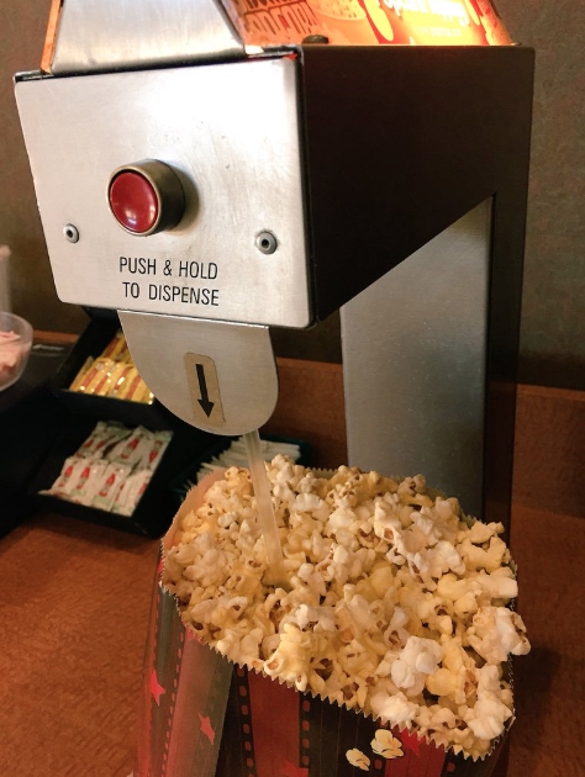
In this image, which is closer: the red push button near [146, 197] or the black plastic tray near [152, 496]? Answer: The red push button.
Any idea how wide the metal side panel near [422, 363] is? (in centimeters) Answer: 8.7 cm.
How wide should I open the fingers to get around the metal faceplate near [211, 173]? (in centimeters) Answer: 13.8 cm.
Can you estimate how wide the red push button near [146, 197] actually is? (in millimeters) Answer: 31 mm.
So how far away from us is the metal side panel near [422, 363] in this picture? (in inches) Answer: 25.5 in.
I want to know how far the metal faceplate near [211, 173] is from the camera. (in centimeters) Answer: 43.2 cm.
